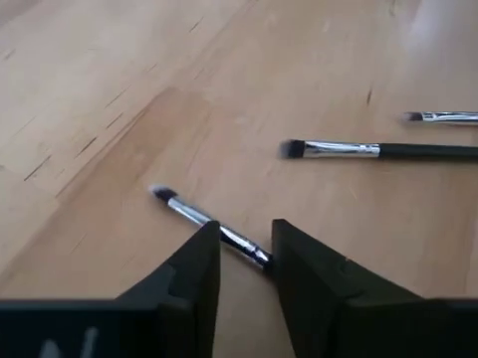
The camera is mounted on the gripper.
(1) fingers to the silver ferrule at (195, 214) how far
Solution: 2.2 cm
